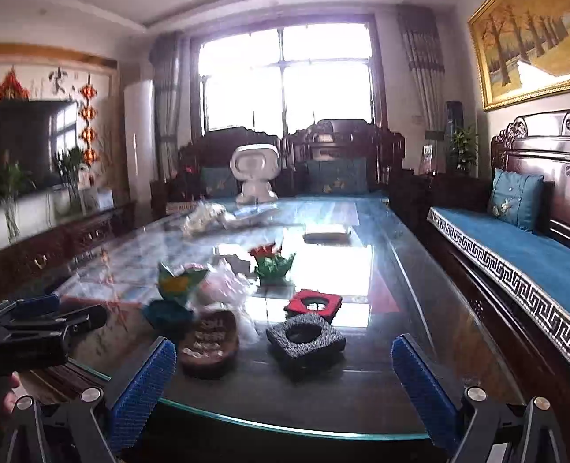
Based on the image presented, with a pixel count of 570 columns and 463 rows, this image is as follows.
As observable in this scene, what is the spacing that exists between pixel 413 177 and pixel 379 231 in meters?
1.174

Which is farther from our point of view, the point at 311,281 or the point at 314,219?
the point at 314,219

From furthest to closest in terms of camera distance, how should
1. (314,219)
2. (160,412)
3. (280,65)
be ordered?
(280,65) > (314,219) > (160,412)

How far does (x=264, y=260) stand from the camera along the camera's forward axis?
462 mm

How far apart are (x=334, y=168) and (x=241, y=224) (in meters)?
1.609

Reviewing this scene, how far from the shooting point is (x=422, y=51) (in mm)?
1887

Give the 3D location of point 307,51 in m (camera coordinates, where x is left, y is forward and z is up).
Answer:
(-0.231, 2.336, 1.865)

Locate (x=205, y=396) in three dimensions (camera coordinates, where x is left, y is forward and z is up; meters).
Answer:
(0.073, 0.205, -0.148)

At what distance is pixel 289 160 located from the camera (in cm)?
247.5

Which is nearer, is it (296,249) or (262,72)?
(296,249)

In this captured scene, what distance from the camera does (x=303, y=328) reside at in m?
0.290

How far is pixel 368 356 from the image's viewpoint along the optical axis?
0.826 feet

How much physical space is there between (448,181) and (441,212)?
0.980 feet

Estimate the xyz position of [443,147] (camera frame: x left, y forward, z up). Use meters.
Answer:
(-1.260, 1.835, 0.708)

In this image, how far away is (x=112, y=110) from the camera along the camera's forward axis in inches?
90.15

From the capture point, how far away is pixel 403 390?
19.7 centimetres

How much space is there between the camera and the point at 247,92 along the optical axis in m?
2.560

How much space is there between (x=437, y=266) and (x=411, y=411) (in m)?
0.366

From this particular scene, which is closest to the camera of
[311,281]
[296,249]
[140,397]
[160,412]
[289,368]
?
[140,397]

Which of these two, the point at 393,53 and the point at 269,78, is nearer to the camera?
the point at 393,53

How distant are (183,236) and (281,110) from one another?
2.150 m

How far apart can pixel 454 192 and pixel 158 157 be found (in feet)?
8.964

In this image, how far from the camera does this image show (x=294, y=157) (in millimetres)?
2462
